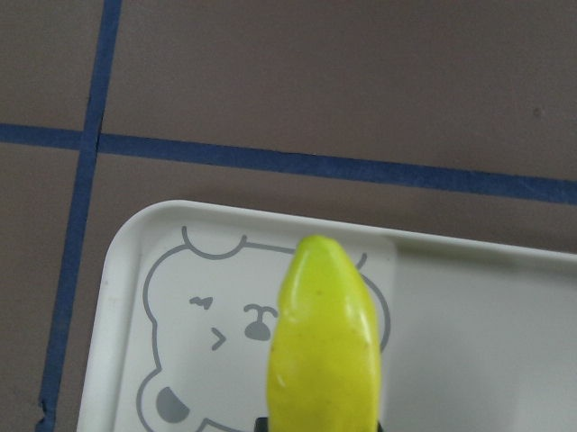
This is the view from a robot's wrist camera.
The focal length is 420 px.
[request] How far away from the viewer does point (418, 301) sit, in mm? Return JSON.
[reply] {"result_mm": 178}
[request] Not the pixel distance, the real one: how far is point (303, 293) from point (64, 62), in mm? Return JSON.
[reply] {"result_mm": 180}
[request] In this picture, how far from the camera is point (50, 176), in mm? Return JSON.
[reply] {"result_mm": 213}
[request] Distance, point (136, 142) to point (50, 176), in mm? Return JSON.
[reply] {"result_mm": 49}
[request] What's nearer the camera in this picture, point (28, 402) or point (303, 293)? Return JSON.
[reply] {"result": "point (303, 293)"}
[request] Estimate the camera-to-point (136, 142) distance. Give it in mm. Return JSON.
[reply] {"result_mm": 207}
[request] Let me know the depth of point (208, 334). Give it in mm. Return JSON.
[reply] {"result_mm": 191}
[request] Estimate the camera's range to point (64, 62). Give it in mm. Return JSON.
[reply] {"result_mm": 216}
